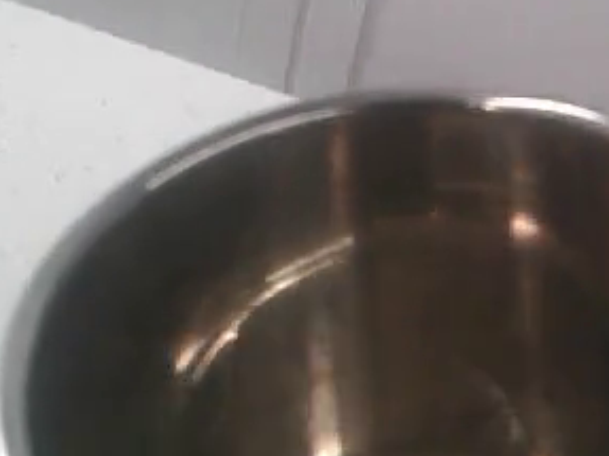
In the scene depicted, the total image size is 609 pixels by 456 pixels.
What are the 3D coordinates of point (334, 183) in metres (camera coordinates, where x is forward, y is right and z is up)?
(0.119, 0.003, 0.005)

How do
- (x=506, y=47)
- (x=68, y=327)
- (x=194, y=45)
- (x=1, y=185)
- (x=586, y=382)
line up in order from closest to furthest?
(x=68, y=327) → (x=586, y=382) → (x=1, y=185) → (x=506, y=47) → (x=194, y=45)

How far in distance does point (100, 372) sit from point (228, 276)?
1.9cm

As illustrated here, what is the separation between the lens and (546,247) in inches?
4.69

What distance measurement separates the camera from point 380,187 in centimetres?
12.0

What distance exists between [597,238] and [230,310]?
43 millimetres

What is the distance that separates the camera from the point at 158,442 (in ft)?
0.390

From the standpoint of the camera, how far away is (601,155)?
0.358ft

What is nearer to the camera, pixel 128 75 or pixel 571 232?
pixel 571 232

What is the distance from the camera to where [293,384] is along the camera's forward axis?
5.21 inches

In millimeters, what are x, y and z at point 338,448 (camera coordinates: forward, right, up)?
(141, 5, -30)

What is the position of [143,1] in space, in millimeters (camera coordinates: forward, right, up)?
(1082, -159, 227)

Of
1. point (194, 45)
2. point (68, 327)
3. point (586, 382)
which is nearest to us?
point (68, 327)

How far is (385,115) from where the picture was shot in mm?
115

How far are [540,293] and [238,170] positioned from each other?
1.52 inches

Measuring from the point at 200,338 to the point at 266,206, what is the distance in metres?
0.017

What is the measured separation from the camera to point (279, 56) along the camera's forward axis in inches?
42.20

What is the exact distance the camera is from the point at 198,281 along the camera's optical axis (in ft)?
0.386

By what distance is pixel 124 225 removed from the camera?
0.107 metres

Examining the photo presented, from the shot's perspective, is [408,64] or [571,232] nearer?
[571,232]

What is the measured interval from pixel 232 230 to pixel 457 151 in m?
0.027

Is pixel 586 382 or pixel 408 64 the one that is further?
pixel 408 64
